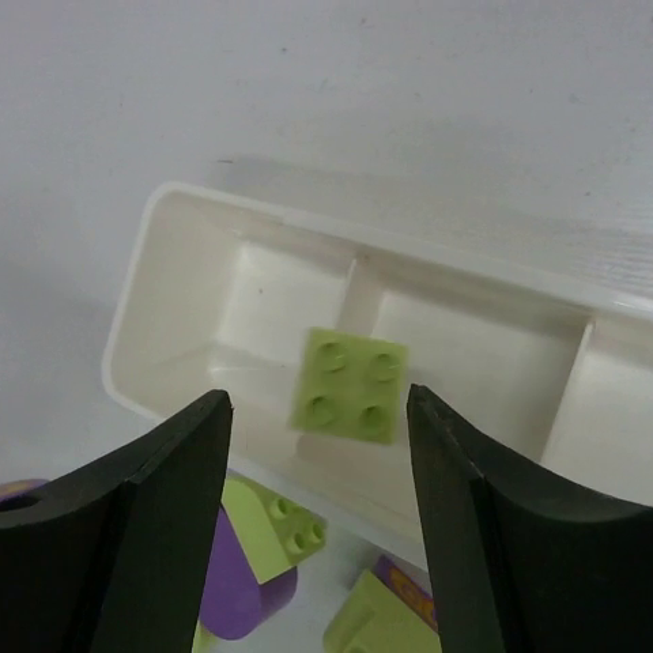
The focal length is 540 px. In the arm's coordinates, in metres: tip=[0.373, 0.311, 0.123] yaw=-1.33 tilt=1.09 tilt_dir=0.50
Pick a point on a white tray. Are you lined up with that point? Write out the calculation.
White tray: at (638, 397)
Spot straight below the gripper: (372, 401)
Offset right in the image ≈ 0.082 m
Offset up in the image ≈ 0.000 m
Image right, in the arm's axes = (cos(yaw), sin(yaw)) = (cos(-1.33), sin(-1.33)) = (0.238, -0.971)
Image up, in the arm's axes = (-sin(yaw), cos(yaw)) = (0.971, 0.238)
Move = offset right × image right + offset up × image up = 0.082 × (0.238, -0.971) + 0.000 × (0.971, 0.238) = (0.020, -0.080) m
Goal = tip + move = (0.373, 0.311) + (0.020, -0.080) = (0.393, 0.231) m
Length of the move = √(0.020² + (-0.080)²) = 0.082 m
Lined up (within 0.02 m)? 0.082 ≥ 0.02, so no
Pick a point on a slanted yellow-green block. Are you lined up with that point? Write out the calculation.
Slanted yellow-green block: at (278, 533)
Spot straight below the gripper: (372, 401)
Offset right in the image ≈ -0.056 m
Offset up in the image ≈ -0.054 m
Image right, in the arm's axes = (cos(yaw), sin(yaw)) = (cos(-1.33), sin(-1.33)) = (0.238, -0.971)
Image up, in the arm's axes = (-sin(yaw), cos(yaw)) = (0.971, 0.238)
Move = offset right × image right + offset up × image up = -0.056 × (0.238, -0.971) + (-0.054) × (0.971, 0.238) = (-0.066, 0.042) m
Goal = tip + move = (0.373, 0.311) + (-0.066, 0.042) = (0.307, 0.353) m
Length of the move = √((-0.066)² + 0.042²) = 0.078 m
Lined up (within 0.02 m)? 0.078 ≥ 0.02, so no
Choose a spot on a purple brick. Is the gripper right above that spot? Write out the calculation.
Purple brick: at (236, 604)
Spot straight below the gripper: (372, 401)
Offset right in the image ≈ -0.078 m
Offset up in the image ≈ -0.086 m
Image right, in the arm's axes = (cos(yaw), sin(yaw)) = (cos(-1.33), sin(-1.33)) = (0.238, -0.971)
Image up, in the arm's axes = (-sin(yaw), cos(yaw)) = (0.971, 0.238)
Move = offset right × image right + offset up × image up = -0.078 × (0.238, -0.971) + (-0.086) × (0.971, 0.238) = (-0.102, 0.055) m
Goal = tip + move = (0.373, 0.311) + (-0.102, 0.055) = (0.271, 0.366) m
Length of the move = √((-0.102)² + 0.055²) = 0.116 m
Lined up (within 0.02 m)? 0.116 ≥ 0.02, so no
